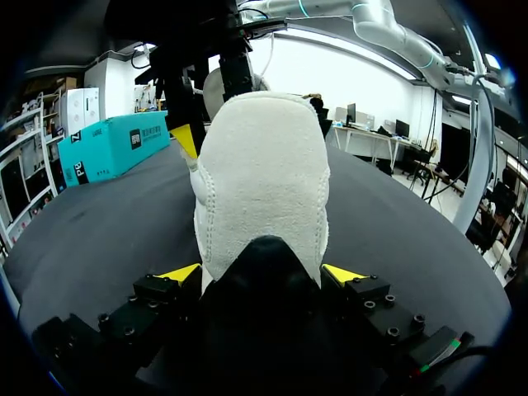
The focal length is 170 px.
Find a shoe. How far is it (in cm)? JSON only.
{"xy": [264, 165], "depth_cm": 7.1}
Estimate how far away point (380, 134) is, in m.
2.684
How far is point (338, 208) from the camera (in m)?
0.217
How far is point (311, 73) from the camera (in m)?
2.512
